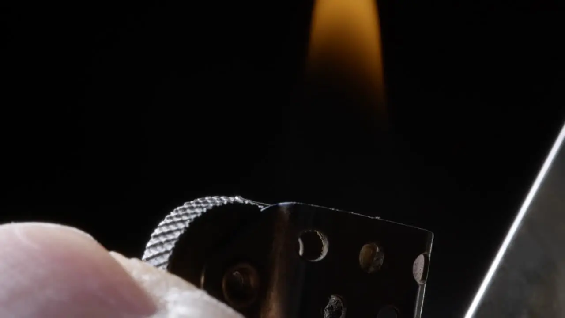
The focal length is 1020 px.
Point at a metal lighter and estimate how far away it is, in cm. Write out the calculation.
Pixel: (294, 259)
Endpoints: (149, 241), (425, 275)
Size in pixels = sqrt((425 - 149)^2 + (275 - 241)^2) = 278 px
Real size: about 2.9 cm
Distance from the camera = focal length * real size / size in pixels = 1020 * 2.9 / 278 = 10.6 cm
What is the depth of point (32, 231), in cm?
8.5
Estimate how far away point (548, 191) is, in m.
0.132
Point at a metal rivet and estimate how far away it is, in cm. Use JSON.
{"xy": [240, 285], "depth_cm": 10.4}
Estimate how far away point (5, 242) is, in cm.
8.4
